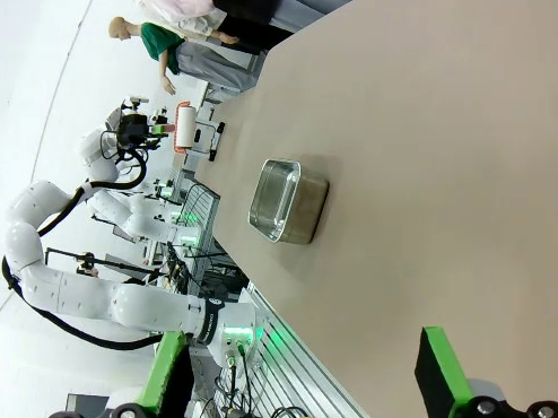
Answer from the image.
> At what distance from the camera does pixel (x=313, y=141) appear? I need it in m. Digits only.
0.709
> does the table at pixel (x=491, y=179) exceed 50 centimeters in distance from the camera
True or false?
False
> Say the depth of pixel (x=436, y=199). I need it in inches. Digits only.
15.6
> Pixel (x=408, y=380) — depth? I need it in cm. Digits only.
35.9
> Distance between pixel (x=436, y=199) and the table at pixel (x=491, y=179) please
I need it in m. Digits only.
0.073
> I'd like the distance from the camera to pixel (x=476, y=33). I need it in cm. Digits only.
39.0
